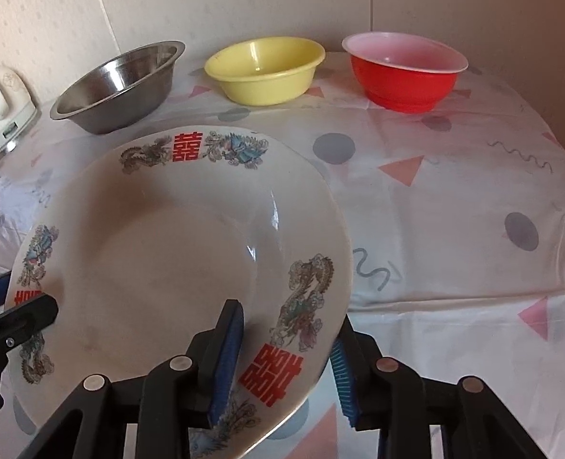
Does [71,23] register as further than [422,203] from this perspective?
Yes

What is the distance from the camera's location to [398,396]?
60 mm

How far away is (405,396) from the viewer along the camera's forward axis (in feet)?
0.197

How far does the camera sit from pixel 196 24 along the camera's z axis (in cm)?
33.4

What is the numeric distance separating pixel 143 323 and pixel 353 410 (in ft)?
0.377

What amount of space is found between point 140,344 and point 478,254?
0.192 meters

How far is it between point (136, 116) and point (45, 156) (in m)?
0.147

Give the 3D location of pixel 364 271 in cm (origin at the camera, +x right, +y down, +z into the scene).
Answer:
(4.3, 2.2, 14.8)

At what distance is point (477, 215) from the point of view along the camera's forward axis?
160mm

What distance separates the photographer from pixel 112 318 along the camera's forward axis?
0.137 m

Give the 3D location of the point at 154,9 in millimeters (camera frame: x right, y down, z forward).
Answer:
(-186, -319, 308)

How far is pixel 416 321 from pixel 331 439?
0.224 ft

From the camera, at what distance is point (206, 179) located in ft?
0.556

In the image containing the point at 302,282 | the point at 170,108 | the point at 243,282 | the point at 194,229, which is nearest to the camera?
the point at 302,282

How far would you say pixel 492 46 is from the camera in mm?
306

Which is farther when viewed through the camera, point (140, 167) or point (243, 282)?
point (140, 167)

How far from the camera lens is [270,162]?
0.153 meters

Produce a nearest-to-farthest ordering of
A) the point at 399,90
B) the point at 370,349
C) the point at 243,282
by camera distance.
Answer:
the point at 370,349 < the point at 243,282 < the point at 399,90

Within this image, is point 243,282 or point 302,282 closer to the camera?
point 302,282

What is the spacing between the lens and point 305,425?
0.348 feet

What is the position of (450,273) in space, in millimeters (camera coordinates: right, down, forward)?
(91, 24, 140)

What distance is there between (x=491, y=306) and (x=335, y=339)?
4.01 inches

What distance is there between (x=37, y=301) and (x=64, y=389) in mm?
48
